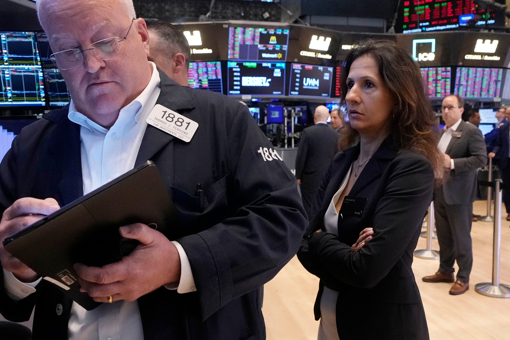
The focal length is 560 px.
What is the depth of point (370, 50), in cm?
166.9
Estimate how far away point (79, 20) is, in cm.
108.9
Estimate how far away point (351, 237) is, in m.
1.564
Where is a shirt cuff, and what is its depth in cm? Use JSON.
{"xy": [184, 273], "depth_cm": 98.3}
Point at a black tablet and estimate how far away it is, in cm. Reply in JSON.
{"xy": [94, 230], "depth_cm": 92.9}
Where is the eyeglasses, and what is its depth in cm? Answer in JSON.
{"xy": [95, 47], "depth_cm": 110.6}
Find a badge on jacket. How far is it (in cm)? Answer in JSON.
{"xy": [172, 123], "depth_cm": 113.3}
